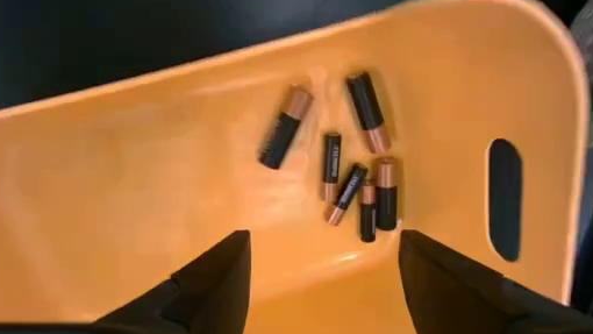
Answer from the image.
**From the viewpoint of this shot, is the orange bin at (143, 182) under 50 cm away? (Y/N)**
Y

**From the viewpoint of this shot, is point (221, 312) under 3.2 cm away? (Y/N)**
N

**From the viewpoint of this shot, is point (248, 225) under 40 cm away? (Y/N)**
Y

**From the viewpoint of this shot, is point (465, 18) under 5 cm away? (Y/N)**
N

